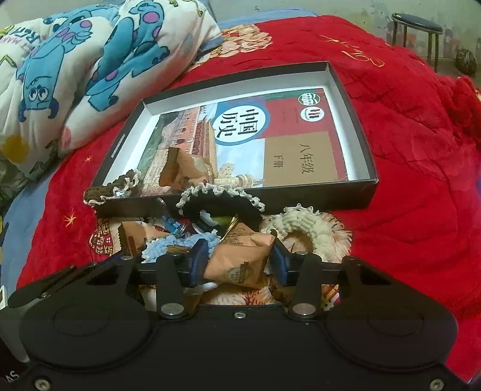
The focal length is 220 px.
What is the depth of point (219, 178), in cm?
23.8
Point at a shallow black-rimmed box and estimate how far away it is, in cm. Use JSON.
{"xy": [299, 88], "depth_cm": 29.6}
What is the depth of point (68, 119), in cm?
38.0
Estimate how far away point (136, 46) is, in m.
0.349
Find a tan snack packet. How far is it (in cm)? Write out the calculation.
Location: (237, 261)
Opposite edges: (215, 249), (266, 260)
Size in pixels = √((266 − 215)² + (260 − 249)²) = 52 px
Actual size ≈ 3.1 cm
Depth = focal length × actual size / size in pixels = 220 × 3.1 / 52 = 13.1 cm
